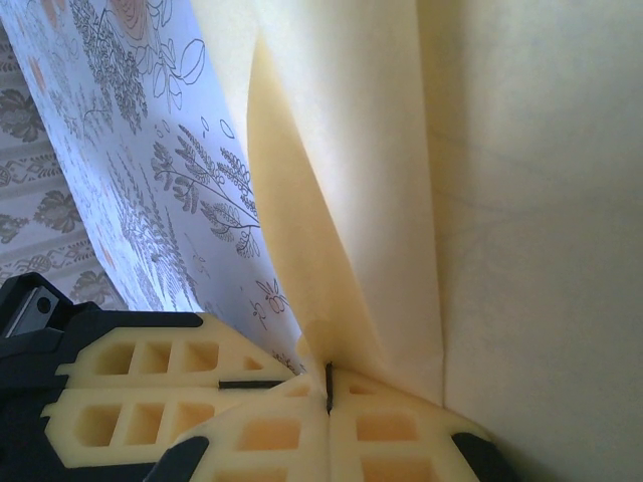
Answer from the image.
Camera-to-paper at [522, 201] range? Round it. 2 in
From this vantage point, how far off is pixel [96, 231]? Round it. 18 in
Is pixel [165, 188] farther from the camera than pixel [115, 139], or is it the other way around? pixel [115, 139]
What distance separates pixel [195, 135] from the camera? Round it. 5 in
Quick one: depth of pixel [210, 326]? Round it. 5 in
